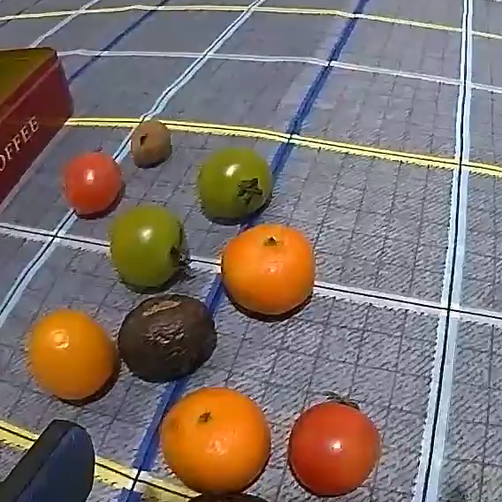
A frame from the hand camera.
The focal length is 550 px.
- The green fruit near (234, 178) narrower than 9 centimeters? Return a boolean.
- True
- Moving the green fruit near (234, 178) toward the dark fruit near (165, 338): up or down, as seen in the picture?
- Down.
